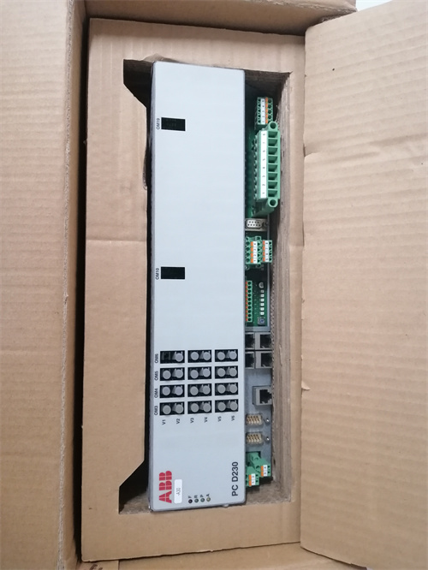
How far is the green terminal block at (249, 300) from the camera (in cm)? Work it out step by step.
Opposite edges: (249, 280), (249, 325)
Actual span ≈ 4.3 cm
Span in the image = 325 - 280 = 45 px
Focal length ≈ 430 px
Depth = focal length · actual span / span in the image = 430 · 4.3 / 45 = 41.1 cm
